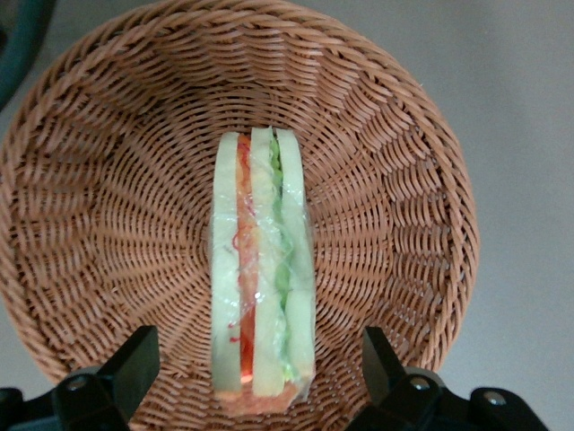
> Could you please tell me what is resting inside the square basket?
The basket is round; it holds a wrapped sandwich.
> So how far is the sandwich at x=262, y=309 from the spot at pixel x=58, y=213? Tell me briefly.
Close to 16.7 cm.
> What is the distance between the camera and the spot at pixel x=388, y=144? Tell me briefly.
Looks like 21.9 cm.
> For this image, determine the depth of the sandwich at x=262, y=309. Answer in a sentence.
Its depth is about 15.4 cm.
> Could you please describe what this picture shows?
A wrapped sandwich with white bread and red and green fillings lies in a round brown wicker basket, with black gripper fingers at the bottom edge of the view.
